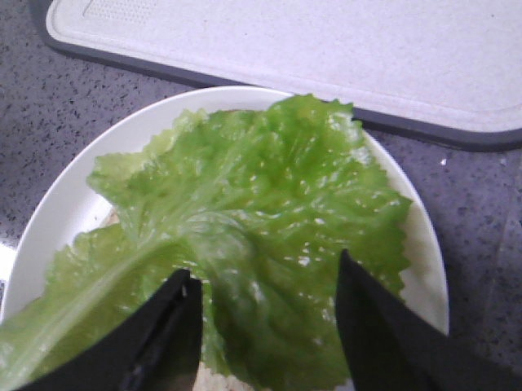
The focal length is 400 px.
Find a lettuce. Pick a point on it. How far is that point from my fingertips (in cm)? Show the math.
Where the fingertips would meet: at (268, 296), depth: about 11.7 cm
Lettuce: at (261, 180), depth: about 15.3 cm
Forward = object depth - fingertip depth = 15.3 - 11.7 = 3.6 cm
Right of the fingertips: about -0.2 cm
Down from the fingertips: about -3.4 cm
Straight-line distance = sqrt(forward^2 + right^2 + down^2) = sqrt(3.6^2 + (-0.2)^2 + (-3.4)^2) = 5.0 cm
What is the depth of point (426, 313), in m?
0.143
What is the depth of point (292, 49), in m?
0.215
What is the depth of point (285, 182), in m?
0.154
